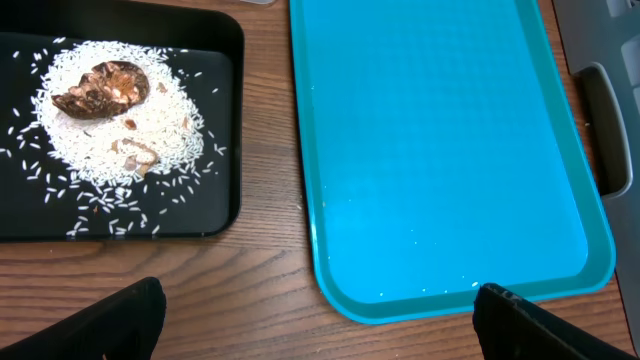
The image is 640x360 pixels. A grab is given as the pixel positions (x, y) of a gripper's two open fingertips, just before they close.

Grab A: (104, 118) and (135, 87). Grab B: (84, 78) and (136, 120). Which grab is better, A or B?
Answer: B

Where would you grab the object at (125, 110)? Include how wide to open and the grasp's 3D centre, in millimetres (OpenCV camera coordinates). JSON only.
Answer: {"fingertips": [[72, 139], [161, 73]], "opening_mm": 84, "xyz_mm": [-161, -60, 256]}

